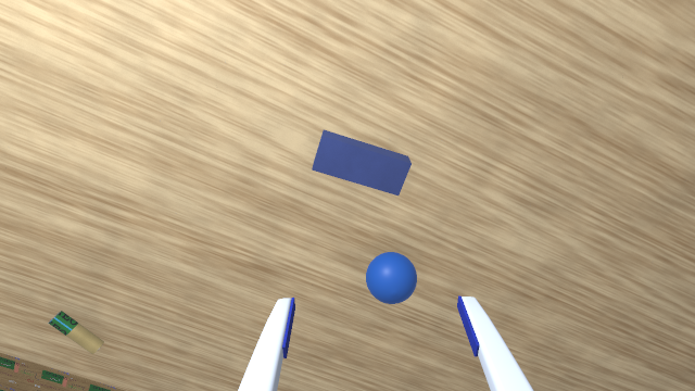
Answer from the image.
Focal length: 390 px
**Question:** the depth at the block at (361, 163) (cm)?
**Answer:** approximately 38.6 centimetres

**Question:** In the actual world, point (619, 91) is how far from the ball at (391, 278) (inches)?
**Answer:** approximately 11.4 inches

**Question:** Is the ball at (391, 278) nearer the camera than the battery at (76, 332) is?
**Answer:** yes

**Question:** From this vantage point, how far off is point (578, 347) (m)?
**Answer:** approximately 0.514 metres

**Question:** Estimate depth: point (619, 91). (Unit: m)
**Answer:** approximately 0.383 metres

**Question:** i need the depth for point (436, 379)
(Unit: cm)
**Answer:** approximately 53.7 centimetres

